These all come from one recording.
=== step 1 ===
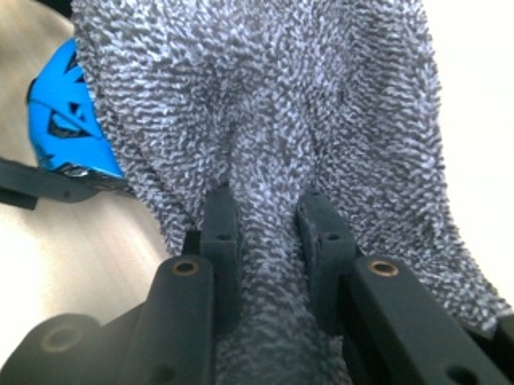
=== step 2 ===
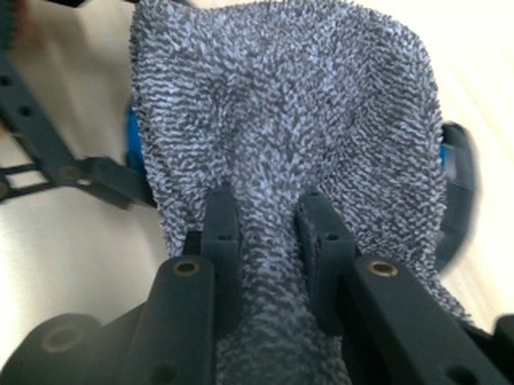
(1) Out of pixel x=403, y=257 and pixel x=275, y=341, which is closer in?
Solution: pixel x=275, y=341
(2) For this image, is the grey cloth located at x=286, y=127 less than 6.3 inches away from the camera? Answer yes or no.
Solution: Yes
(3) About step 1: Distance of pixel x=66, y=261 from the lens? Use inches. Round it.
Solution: 5
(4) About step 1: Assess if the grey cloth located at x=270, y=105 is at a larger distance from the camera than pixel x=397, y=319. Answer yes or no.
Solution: Yes
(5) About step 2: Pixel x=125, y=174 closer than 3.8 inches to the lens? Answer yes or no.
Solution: No
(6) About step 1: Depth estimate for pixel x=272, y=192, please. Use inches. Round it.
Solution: 4
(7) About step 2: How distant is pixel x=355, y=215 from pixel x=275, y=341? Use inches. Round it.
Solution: 2
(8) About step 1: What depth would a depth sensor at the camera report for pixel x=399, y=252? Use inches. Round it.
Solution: 4
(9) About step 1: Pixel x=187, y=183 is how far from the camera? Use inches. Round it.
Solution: 4
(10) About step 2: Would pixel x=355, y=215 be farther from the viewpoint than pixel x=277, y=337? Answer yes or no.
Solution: Yes
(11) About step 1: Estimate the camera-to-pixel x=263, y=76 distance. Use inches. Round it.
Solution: 4
